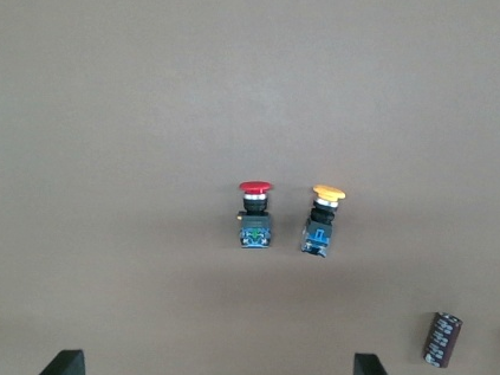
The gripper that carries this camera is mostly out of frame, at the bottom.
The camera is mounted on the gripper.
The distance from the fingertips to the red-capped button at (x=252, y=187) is 390 mm.
